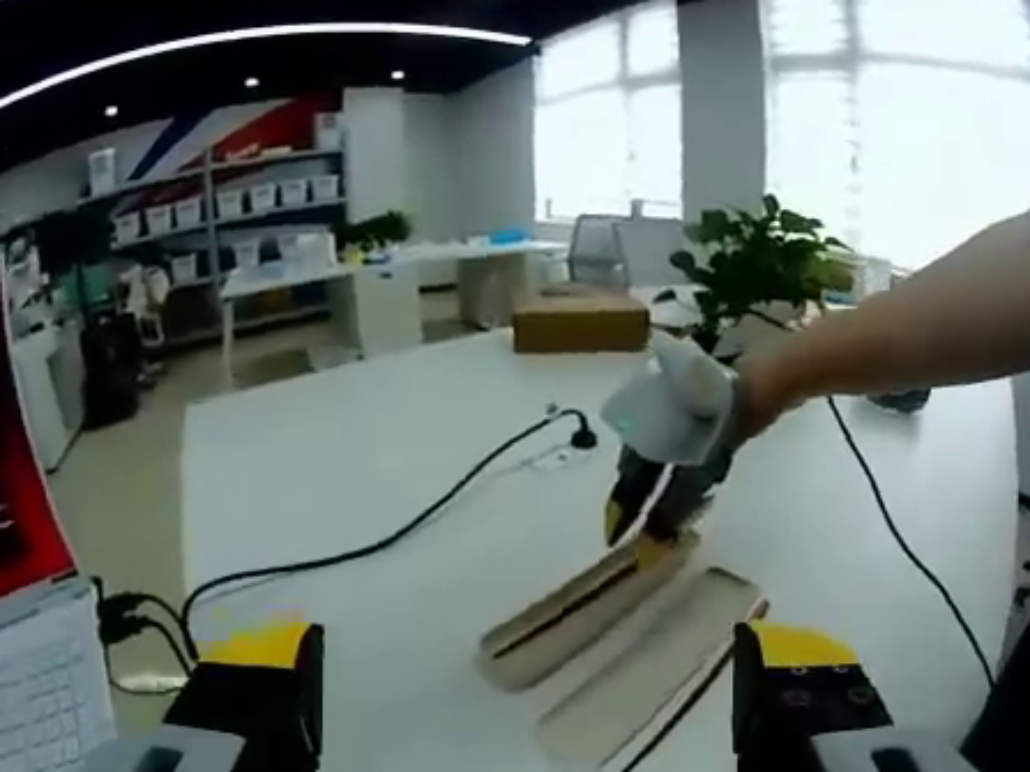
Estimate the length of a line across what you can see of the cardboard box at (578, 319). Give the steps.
Actual size: about 29.4 cm
Endpoints: (515, 319), (648, 319)
Apparent size = 648 - 515 = 133 px
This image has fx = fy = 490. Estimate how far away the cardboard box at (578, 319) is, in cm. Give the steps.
Distance from the camera = focal length * actual size / apparent size = 490 * 29.4 / 133 = 108.3 cm
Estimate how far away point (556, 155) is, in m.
3.918
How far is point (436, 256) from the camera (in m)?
3.046
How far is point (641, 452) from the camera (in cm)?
29.8
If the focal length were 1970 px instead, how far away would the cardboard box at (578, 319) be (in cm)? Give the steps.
Distance from the camera = focal length * actual size / apparent size = 1970 * 29.4 / 133 = 435.5 cm
